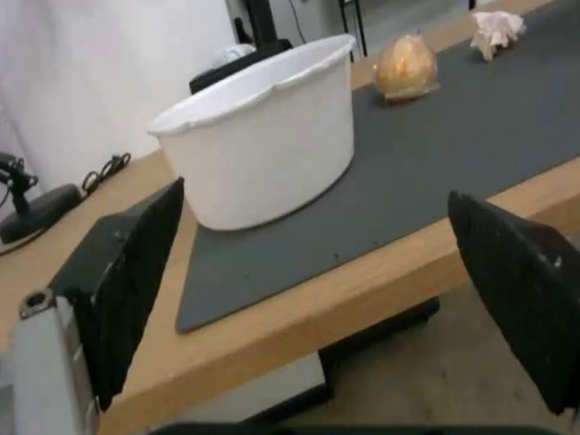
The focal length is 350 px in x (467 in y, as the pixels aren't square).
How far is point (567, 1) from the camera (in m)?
0.568
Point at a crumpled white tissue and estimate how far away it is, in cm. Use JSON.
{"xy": [498, 31], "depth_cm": 46.7}
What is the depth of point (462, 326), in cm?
117.8
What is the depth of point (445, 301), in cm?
128.9
